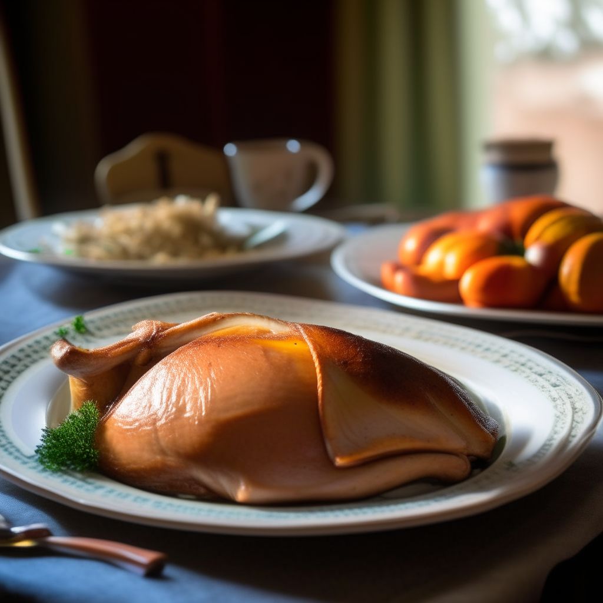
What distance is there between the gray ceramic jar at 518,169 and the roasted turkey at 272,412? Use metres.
Approx. 0.581 m

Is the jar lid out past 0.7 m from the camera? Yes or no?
Yes

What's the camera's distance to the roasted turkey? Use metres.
Approx. 0.550 m

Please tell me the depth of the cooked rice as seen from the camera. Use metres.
Approx. 0.983 m

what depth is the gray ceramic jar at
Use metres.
Approx. 1.050 m

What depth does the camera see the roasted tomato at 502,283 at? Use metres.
Approx. 0.781 m

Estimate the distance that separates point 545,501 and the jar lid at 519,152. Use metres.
Approx. 0.551 m

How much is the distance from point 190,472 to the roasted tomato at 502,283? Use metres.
Approx. 0.326 m

